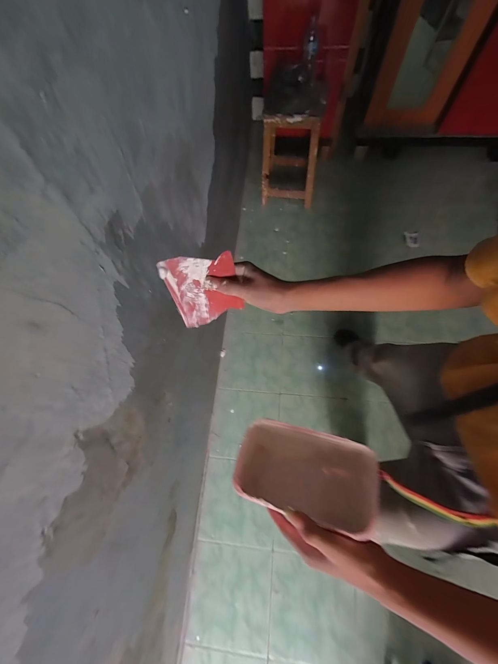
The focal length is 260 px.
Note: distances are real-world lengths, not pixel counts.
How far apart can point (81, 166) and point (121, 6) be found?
0.307m

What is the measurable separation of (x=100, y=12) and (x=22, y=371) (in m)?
0.500

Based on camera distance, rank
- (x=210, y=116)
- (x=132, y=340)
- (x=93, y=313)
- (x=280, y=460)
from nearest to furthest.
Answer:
(x=93, y=313)
(x=280, y=460)
(x=132, y=340)
(x=210, y=116)

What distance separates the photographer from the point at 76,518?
0.379 m

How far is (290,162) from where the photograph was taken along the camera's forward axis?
1.686 metres

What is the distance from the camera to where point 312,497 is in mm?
391

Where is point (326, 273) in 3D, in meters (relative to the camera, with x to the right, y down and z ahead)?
(0.447, -0.341, 1.524)

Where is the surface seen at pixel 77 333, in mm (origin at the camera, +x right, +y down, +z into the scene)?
(-237, 2, 364)

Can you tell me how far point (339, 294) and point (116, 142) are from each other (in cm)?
42.6

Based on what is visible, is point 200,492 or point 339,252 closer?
point 200,492

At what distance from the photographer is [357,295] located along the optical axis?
396 mm

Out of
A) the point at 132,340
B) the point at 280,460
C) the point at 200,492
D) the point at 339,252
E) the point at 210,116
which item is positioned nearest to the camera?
the point at 280,460

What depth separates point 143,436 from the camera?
581 mm

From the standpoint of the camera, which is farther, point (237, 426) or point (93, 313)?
point (237, 426)

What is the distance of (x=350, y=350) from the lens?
4.010ft

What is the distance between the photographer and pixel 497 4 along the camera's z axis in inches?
47.26

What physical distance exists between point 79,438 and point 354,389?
3.652 ft

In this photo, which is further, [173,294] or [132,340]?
[132,340]

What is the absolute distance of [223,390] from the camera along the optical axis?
1.249 m

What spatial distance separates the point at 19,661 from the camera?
30.0 centimetres

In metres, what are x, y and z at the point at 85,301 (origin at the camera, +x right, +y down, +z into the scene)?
(-0.230, -0.043, 0.369)

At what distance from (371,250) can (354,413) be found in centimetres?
95.8

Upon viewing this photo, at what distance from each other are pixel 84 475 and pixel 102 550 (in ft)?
0.576
